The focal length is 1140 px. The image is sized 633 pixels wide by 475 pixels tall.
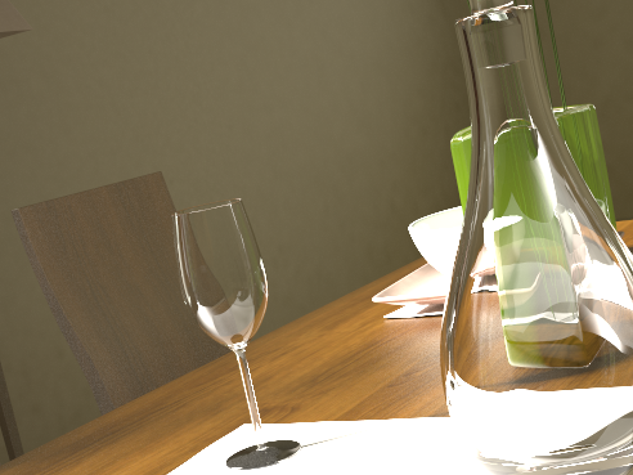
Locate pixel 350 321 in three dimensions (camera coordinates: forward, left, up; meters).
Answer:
(1.56, -0.05, -0.11)

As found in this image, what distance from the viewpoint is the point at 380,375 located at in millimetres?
1241

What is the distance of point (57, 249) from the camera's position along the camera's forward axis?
1.85 metres

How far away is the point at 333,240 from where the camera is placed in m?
5.62

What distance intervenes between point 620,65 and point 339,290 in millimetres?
2269

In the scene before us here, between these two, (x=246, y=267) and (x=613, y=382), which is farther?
(x=246, y=267)

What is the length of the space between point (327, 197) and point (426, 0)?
1.67 metres

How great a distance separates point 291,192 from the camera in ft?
17.6

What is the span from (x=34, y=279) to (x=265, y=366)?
9.29 ft

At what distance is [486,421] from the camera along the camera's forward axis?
71 centimetres

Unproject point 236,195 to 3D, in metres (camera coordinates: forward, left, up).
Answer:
(5.04, 0.35, 0.18)

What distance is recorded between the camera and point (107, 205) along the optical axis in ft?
6.45

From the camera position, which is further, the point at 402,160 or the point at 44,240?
the point at 402,160

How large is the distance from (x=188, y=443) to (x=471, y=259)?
51 cm

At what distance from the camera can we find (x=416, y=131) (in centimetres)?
639

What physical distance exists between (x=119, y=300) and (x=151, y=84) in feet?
9.43

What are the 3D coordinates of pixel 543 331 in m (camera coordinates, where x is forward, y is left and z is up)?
(0.69, -0.14, -0.06)

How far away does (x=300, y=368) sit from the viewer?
4.43 feet

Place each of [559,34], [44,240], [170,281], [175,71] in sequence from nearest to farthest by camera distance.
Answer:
1. [44,240]
2. [170,281]
3. [175,71]
4. [559,34]

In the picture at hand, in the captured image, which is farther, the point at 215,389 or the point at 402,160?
the point at 402,160

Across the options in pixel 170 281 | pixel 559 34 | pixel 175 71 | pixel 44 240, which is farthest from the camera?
pixel 559 34

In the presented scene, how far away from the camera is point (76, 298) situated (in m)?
1.84

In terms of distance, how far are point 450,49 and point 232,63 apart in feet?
6.92
